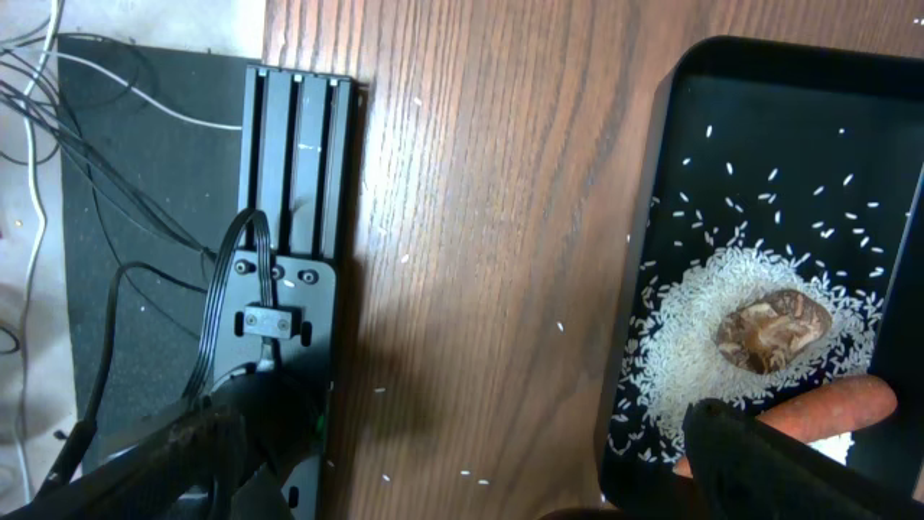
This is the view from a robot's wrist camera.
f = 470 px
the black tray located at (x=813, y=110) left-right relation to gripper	Right
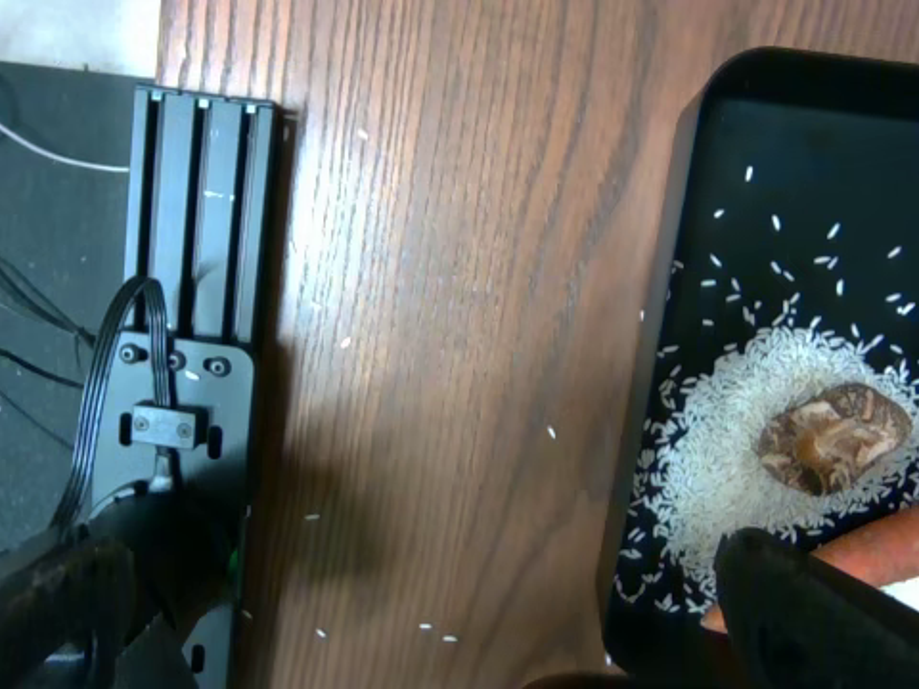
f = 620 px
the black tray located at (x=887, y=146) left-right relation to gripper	Right
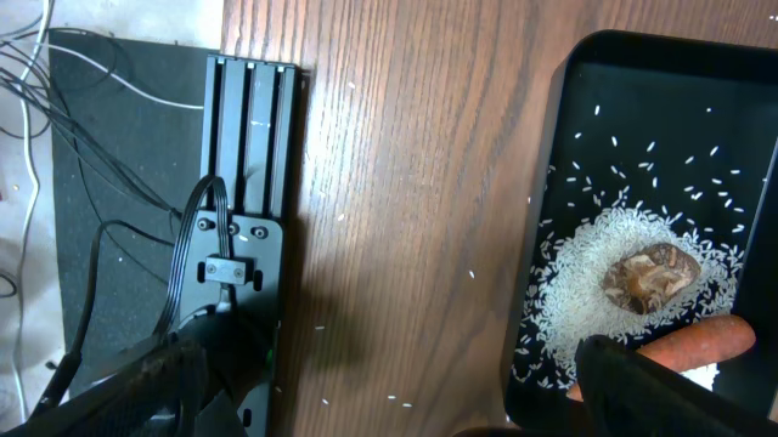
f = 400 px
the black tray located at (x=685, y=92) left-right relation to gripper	Right
